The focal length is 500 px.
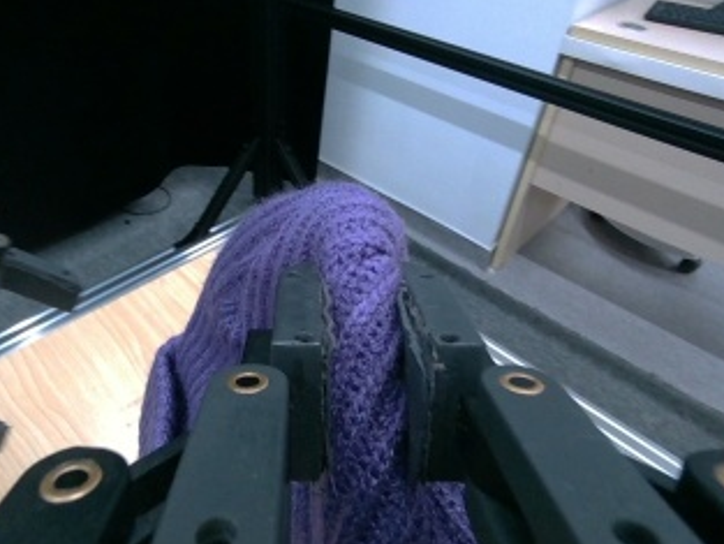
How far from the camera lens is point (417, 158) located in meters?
1.63

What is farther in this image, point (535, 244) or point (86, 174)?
point (535, 244)

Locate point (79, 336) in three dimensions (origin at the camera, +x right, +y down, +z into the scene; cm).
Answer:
(-32.5, 7.5, 54.8)

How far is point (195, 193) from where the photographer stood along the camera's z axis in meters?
1.83

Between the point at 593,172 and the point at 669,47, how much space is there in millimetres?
323

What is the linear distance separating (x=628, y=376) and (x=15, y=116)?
1.72 metres

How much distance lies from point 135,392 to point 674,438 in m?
1.24

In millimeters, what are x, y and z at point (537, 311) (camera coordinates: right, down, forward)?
(507, 115, 1520)

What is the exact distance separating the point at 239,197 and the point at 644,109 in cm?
134.4

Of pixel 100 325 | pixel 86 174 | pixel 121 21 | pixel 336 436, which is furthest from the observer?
pixel 86 174

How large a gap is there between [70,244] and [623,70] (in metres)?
1.60

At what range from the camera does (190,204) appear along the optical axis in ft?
5.84

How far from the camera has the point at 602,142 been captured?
1.28 m

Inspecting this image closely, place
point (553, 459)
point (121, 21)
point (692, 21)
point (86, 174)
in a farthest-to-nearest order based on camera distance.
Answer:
point (86, 174) > point (121, 21) > point (692, 21) > point (553, 459)

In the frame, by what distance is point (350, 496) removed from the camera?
86 millimetres

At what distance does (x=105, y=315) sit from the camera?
573 millimetres

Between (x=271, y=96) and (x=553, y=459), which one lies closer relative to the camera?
(x=553, y=459)

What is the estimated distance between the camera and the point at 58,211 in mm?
1438

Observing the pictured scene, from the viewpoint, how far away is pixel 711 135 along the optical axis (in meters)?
0.84

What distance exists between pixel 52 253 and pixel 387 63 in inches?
47.34

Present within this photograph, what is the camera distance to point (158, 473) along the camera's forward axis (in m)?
0.06

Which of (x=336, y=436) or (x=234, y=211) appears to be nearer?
(x=336, y=436)

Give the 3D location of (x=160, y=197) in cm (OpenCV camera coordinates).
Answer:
(-74.3, -27.3, 179.0)
